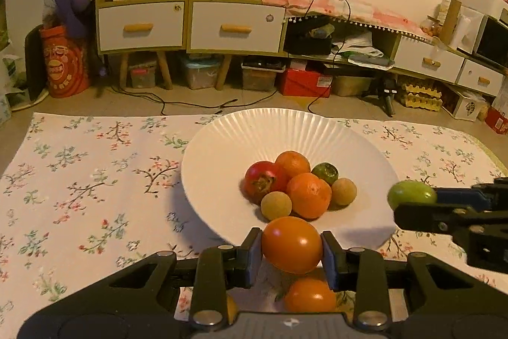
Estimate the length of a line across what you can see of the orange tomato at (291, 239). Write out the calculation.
Physical size ≈ 2.9 cm
Opposite edges: (291, 217), (291, 273)
Apparent size = 273 − 217 = 56 px
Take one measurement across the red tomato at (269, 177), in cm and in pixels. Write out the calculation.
Physical size ≈ 4.0 cm
Opposite edges: (244, 190), (284, 170)
Apparent size = √((284 − 244)² + (190 − 170)²) = 45 px
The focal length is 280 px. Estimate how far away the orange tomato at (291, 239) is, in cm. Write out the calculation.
Depth = focal length × physical size / apparent size = 280 × 2.9 / 56 = 14.5 cm
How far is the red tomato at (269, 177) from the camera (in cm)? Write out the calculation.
Depth = focal length × physical size / apparent size = 280 × 4.0 / 45 = 24.9 cm
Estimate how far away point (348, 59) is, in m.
1.129
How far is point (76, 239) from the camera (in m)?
0.191
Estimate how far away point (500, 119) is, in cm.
148.1
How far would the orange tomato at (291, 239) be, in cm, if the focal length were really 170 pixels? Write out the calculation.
Depth = focal length × physical size / apparent size = 170 × 2.9 / 56 = 8.8 cm
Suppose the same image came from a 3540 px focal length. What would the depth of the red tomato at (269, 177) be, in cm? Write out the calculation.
Depth = focal length × physical size / apparent size = 3540 × 4.0 / 45 = 314.7 cm
